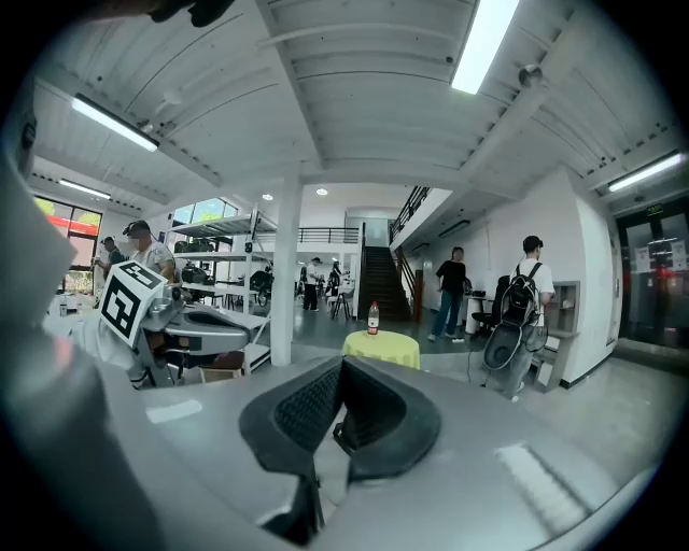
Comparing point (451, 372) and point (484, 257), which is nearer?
point (451, 372)

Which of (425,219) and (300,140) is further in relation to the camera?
(425,219)

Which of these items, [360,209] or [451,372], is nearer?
[451,372]

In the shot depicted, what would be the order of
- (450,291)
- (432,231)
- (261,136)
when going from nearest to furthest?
1. (261,136)
2. (450,291)
3. (432,231)

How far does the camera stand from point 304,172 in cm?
210.8

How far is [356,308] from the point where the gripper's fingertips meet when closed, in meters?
3.917

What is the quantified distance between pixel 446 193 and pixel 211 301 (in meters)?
5.798

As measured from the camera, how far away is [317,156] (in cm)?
183.1

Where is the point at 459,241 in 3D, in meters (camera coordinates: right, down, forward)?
(3.209, -0.925, 3.977)

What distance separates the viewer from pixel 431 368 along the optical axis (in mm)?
1928

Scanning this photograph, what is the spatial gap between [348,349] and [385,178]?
2211mm

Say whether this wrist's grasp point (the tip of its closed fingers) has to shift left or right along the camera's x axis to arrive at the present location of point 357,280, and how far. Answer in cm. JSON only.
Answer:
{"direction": "right", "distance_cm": 33.1}

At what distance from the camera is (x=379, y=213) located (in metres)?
7.672

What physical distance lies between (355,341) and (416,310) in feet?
10.316

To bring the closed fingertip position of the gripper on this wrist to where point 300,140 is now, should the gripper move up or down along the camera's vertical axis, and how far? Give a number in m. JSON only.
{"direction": "up", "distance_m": 1.768}

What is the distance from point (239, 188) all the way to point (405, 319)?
4.676 metres

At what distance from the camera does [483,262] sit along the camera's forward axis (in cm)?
296.2

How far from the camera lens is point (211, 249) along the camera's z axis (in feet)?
7.410

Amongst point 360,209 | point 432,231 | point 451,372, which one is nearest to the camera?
point 451,372

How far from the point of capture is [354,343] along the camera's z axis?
1.234 m

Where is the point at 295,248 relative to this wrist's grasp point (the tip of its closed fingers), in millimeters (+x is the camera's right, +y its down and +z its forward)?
(-689, -427, 2121)

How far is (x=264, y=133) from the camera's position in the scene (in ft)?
4.992

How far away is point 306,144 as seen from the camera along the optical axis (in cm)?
162.1

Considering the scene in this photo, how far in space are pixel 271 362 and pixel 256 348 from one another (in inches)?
11.95

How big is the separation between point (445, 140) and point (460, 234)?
10.469 feet

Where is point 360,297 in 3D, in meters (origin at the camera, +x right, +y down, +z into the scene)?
(0.400, 0.603, 4.200)

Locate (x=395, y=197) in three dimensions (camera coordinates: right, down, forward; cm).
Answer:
(252.4, -383.2, 744.8)
